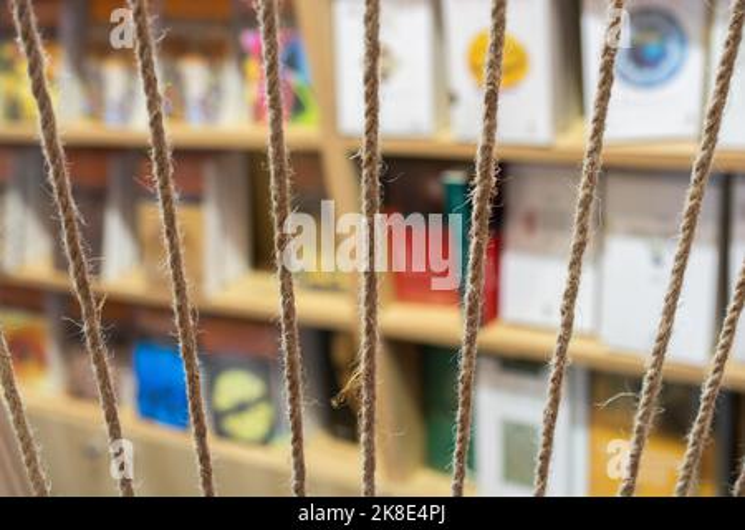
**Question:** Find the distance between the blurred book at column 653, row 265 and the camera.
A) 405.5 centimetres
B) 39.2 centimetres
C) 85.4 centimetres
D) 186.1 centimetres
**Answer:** D

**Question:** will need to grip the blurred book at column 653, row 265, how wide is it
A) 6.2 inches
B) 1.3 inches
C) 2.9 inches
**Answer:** A

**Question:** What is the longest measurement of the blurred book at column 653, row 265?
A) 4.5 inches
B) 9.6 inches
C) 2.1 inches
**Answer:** B

